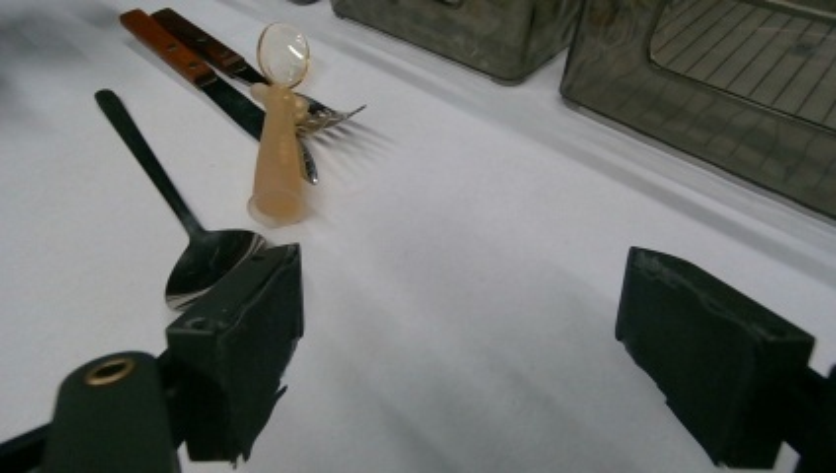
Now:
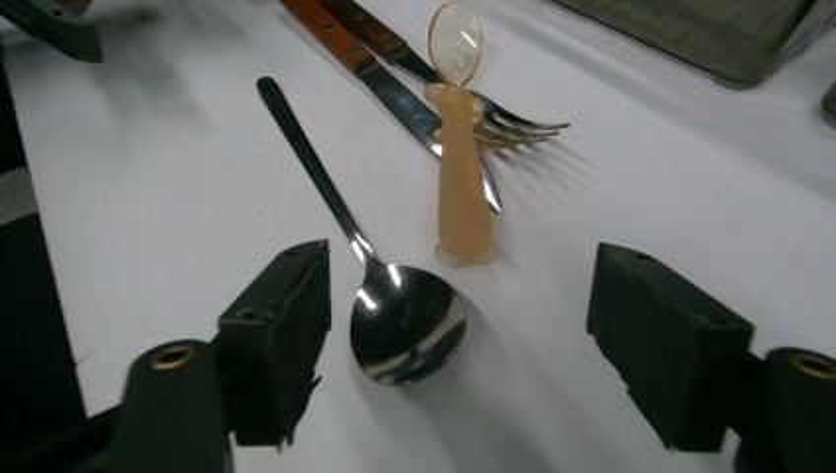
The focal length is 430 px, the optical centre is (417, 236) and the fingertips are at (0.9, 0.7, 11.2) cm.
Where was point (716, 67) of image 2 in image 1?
[491, 70]
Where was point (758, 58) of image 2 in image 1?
[516, 61]
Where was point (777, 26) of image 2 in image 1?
[521, 38]
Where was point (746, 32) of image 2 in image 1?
[504, 43]
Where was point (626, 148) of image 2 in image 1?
[423, 130]
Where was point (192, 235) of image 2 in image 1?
[11, 227]
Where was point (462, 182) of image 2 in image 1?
[274, 153]
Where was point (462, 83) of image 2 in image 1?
[289, 87]
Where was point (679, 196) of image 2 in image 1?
[461, 159]
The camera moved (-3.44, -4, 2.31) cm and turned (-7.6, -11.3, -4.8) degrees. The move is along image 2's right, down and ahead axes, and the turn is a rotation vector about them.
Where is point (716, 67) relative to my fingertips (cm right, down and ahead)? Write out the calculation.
Same point in image 1: (491, 70)
Lens distortion: small
With the camera's turn undone = (491, 70) rotated by (7.6, 11.3, 4.8) degrees = (609, -1)
Shift in x = 609 - 716 = -107 px
Pixels from centre = 609 - 417 = 192 px
Depth = (focal length * move right - pixels from centre * move ahead) / shift = (430 * (-3.44) - 192 * 2.31) / (-107) = (-1479.2 - 443.52) / (-107) = -1922.72 / (-107) = 18.0 cm
Right of the camera ≈ 12.7 cm
Down from the camera ≈ -7.1 cm
From the fingertips = (right, down, depth) - fingertips = (12.7, -7.1, 18.0) - (0.9, 0.7, 11.2) = (11.8, -7.8, 6.8) cm
Would the fingertips close on that exact spot? no
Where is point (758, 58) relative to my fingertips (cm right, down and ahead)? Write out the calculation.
Same point in image 1: (516, 61)
Lens distortion: small
With the camera's turn undone = (516, 61) rotated by (7.6, 11.3, 4.8) degrees = (641, -12)
Shift in x = 641 - 758 = -117 px
Pixels from centre = 641 - 417 = 224 px
Depth = (focal length * move right - pixels from centre * move ahead) / shift = (430 * (-3.44) - 224 * 2.31) / (-117) = (-1479.2 - 517.44) / (-117) = -1996.64 / (-117) = 17.1 cm
Right of the camera ≈ 13.7 cm
Down from the camera ≈ -7.2 cm
From the fingertips = (right, down, depth) - fingertips = (13.7, -7.2, 17.1) - (0.9, 0.7, 11.2) = (12.8, -7.9, 5.9) cm
Would the fingertips close on that exact spot? no
